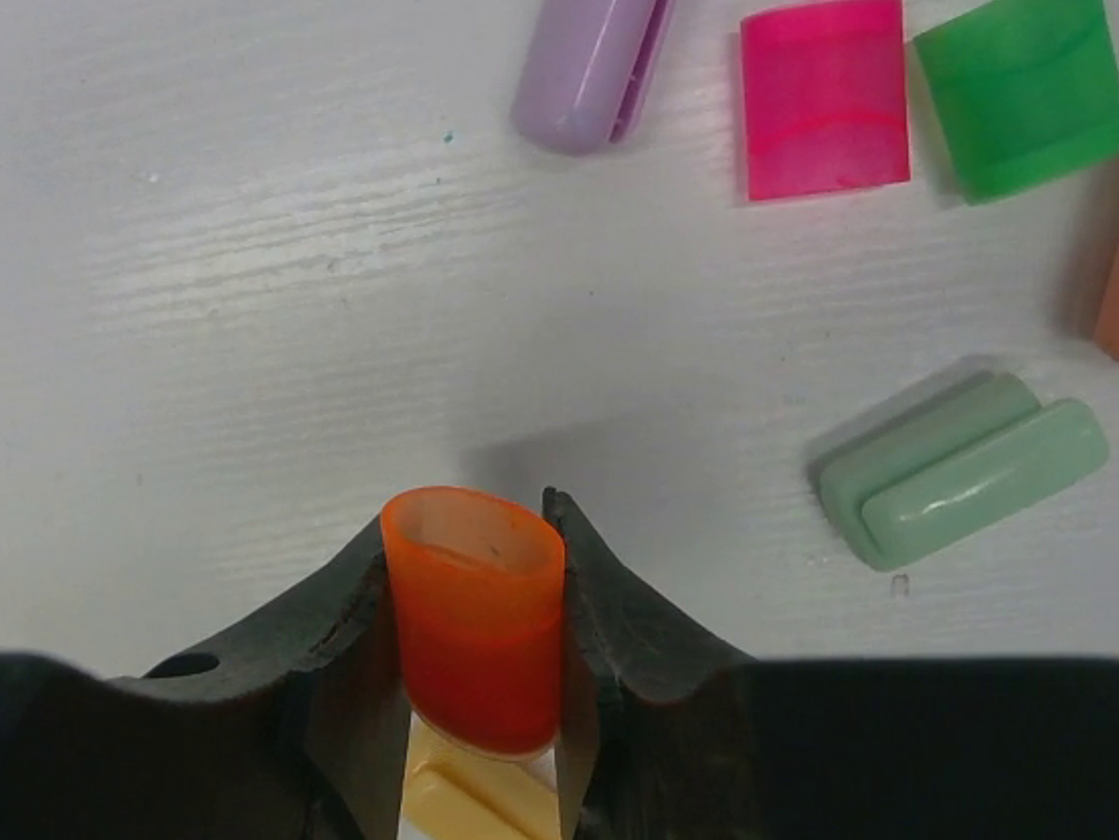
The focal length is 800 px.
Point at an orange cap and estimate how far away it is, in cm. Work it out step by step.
Position in the image: (474, 561)
Endpoints: (472, 490), (472, 747)
Size in the image = 747 − 490 = 257 px
Physical size ≈ 3.6 cm
Depth = focal length × physical size ÷ size in the image = 800 × 3.6 ÷ 257 = 11.2 cm
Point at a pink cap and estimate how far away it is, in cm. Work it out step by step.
Position in the image: (820, 61)
Endpoints: (820, 2), (830, 190)
Size in the image = √((830 − 820)² + (190 − 2)²) = 188 px
Physical size ≈ 3.0 cm
Depth = focal length × physical size ÷ size in the image = 800 × 3.0 ÷ 188 = 12.8 cm
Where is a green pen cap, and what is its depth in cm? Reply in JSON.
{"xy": [1022, 71], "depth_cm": 12.6}
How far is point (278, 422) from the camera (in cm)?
17.3
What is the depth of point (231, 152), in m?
0.159
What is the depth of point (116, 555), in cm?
18.7
